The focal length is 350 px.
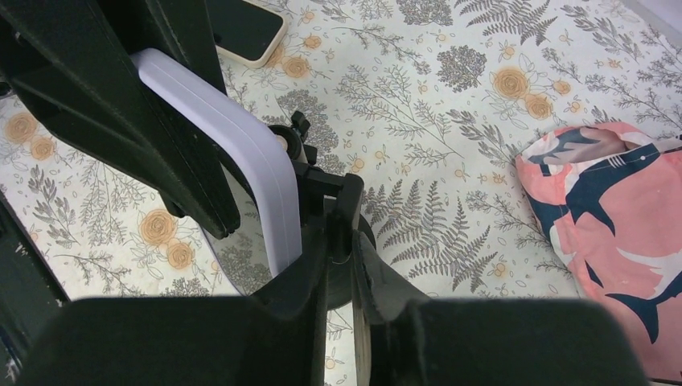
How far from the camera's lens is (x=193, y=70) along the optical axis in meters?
0.105

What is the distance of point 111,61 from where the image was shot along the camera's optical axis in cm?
9.1

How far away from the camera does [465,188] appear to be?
0.373 meters

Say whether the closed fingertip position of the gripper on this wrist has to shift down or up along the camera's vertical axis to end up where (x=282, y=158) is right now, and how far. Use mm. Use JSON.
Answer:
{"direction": "up", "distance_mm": 28}

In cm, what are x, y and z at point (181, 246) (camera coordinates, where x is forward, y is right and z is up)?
(36.9, -17.4, -5.3)

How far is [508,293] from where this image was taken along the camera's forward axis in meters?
0.348

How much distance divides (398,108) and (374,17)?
126 mm

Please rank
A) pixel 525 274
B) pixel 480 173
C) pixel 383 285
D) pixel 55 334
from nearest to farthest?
1. pixel 55 334
2. pixel 383 285
3. pixel 525 274
4. pixel 480 173

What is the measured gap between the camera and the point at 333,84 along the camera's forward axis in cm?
40.7

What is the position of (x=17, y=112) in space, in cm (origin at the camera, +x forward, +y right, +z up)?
(41.3, -39.2, 10.2)

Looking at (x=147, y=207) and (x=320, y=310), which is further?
(x=147, y=207)

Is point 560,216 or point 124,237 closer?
point 560,216

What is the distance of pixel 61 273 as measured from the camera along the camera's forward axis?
1.202ft

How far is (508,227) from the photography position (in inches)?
14.26

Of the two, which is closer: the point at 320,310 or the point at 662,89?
the point at 320,310

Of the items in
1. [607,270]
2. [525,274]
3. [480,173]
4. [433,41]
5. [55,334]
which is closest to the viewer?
[55,334]

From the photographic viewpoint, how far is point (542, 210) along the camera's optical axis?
332 millimetres

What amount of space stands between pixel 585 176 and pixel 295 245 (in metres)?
0.348

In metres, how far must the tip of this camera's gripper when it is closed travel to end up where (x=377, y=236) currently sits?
0.220

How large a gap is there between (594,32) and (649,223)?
0.803 feet

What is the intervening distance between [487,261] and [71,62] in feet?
1.178

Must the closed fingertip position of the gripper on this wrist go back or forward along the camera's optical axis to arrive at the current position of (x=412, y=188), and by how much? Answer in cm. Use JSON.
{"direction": "forward", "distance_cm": 22.6}

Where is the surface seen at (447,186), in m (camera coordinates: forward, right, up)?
(0.375, 0.111, 0.011)

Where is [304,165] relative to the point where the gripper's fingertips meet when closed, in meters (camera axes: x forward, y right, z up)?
(-0.005, -0.016, 0.031)

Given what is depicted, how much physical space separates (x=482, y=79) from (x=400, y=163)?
0.143 m

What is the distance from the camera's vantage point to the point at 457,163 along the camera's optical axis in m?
0.380
